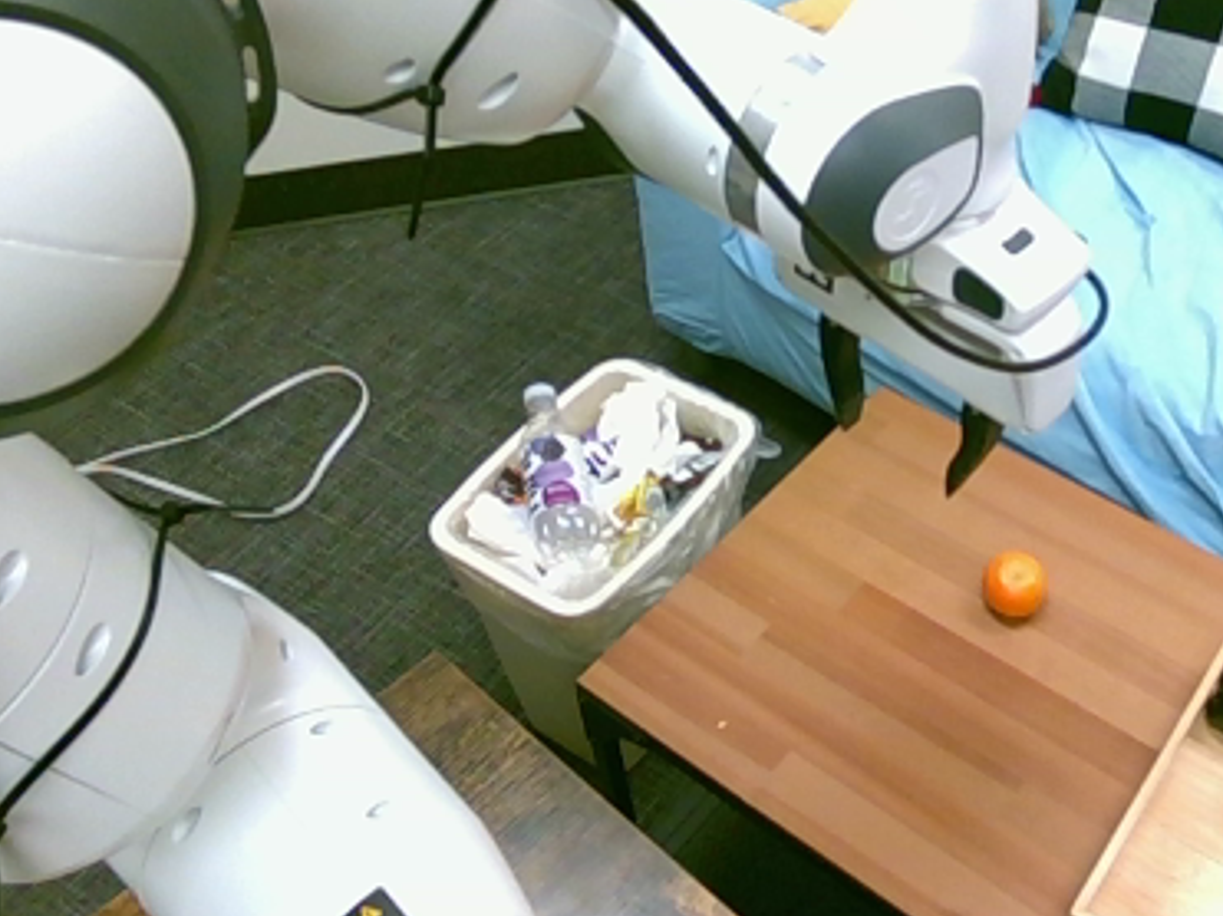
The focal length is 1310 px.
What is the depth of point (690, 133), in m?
0.602
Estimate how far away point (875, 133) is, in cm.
55.9
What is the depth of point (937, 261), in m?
0.680
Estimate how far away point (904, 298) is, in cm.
74.6
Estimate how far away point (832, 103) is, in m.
0.562
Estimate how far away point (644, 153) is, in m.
0.634
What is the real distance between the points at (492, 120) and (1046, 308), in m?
0.369
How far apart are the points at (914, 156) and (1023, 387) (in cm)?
18.5
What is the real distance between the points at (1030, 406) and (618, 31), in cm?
38.6
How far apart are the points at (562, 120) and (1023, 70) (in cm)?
29.4
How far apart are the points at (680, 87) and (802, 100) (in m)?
0.066
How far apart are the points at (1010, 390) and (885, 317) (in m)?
0.091
